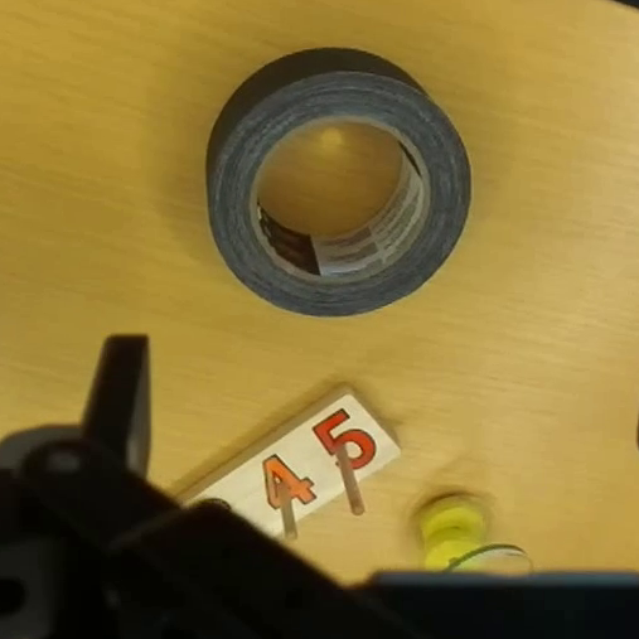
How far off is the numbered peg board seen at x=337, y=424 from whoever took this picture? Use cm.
51.8 cm
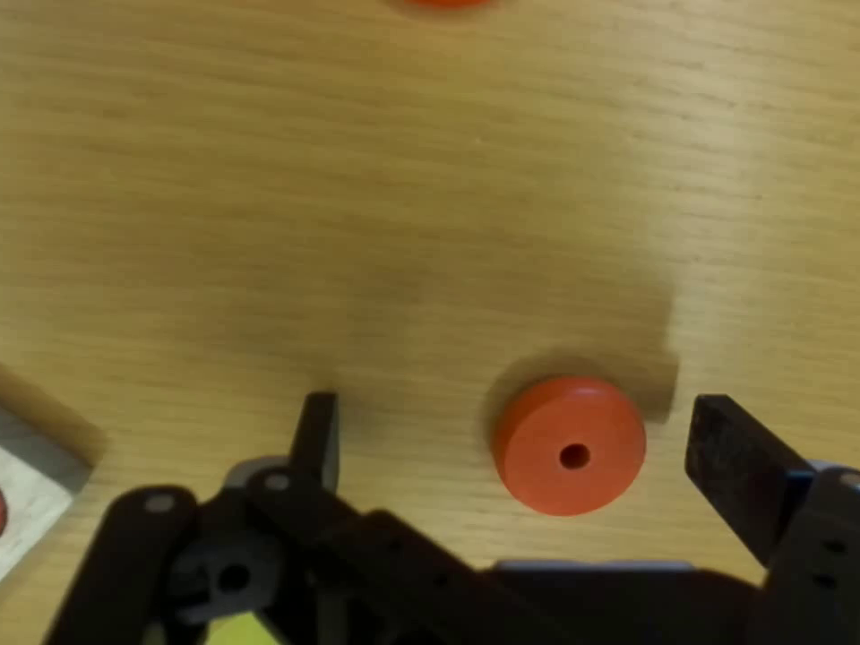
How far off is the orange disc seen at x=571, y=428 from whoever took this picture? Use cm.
16.0 cm
